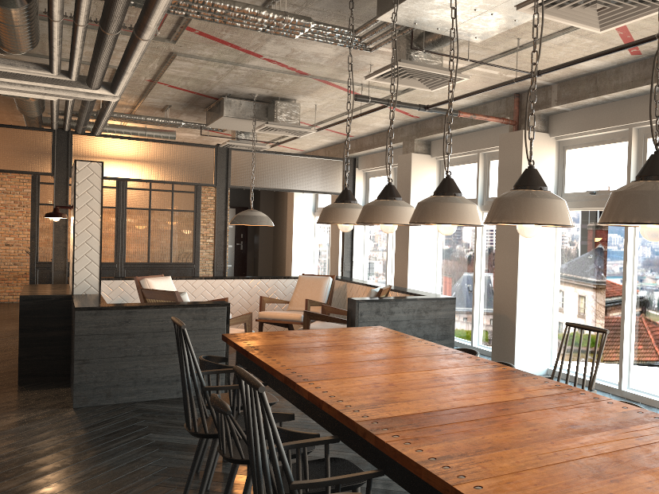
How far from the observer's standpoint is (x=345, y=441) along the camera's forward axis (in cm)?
278

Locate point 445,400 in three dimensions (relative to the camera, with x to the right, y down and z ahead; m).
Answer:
(0.49, 0.67, 2.84)

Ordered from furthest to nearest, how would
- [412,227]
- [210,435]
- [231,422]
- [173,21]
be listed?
[412,227]
[173,21]
[210,435]
[231,422]

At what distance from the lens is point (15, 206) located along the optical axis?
47.1 feet

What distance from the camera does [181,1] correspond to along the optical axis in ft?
14.8

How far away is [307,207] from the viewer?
14853 millimetres

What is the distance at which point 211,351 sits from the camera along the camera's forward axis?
21.2 feet

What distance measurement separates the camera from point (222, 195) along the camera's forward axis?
35.1ft

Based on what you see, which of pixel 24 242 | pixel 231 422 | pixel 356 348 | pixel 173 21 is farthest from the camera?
pixel 24 242

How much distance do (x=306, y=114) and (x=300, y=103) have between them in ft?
2.59

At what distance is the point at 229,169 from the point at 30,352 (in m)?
4.32

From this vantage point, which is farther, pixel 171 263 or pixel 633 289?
pixel 171 263

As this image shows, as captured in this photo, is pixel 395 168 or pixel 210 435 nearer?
pixel 210 435

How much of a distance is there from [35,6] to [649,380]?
217 inches

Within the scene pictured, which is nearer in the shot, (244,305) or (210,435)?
(210,435)

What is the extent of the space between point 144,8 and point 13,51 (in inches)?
75.4

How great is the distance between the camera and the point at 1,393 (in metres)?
6.77

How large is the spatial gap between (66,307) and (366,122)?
4524 millimetres

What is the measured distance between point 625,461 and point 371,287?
701 centimetres

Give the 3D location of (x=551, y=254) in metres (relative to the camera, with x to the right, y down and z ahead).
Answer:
(2.40, 0.08, 6.98)

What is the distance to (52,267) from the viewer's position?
32.8ft

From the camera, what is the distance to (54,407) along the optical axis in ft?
20.3

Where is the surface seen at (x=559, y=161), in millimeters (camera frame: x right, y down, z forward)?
(2506, -957, 7013)
